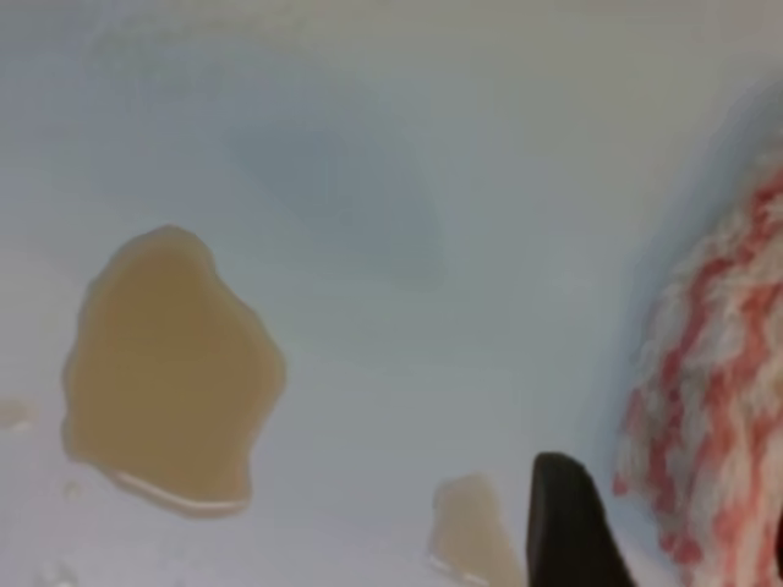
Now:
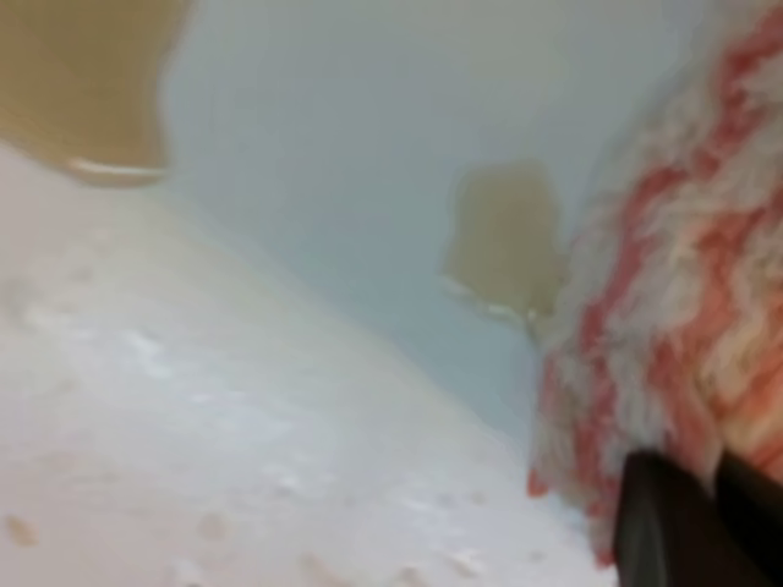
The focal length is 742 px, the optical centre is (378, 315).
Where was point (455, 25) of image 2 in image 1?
[376, 385]
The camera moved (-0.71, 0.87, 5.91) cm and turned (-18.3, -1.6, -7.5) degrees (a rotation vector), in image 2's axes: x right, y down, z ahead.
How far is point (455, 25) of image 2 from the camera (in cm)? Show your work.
Same point in image 1: (376, 385)
Lens distortion: small
Corrected for the turn = (376, 385) rotated by (18.3, 1.6, 7.5) degrees = (404, 146)
Disparity in y = 146 − 25 = 121 px
Pixels from centre = 146 − 315 = -169 px
Depth = (focal length × move down − pixels from centre × move ahead) ÷ disparity = (742 × 0.87 − (-169) × 5.91) ÷ 121 = (645.54 − (-998.79)) ÷ 121 = 1644.33 ÷ 121 = 13.6 cm
